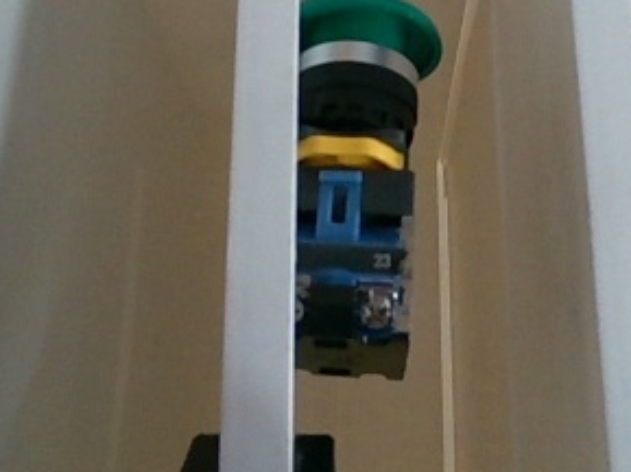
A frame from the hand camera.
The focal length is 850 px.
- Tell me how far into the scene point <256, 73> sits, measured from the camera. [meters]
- Its depth is about 0.161 m.
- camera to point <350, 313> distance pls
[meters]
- The depth is 0.165 m.
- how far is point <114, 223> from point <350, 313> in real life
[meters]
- roughly 0.120 m
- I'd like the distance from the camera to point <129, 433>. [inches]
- 10.9 in or so.
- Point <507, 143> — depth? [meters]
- 0.233 m or so.
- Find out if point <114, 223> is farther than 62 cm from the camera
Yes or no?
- No
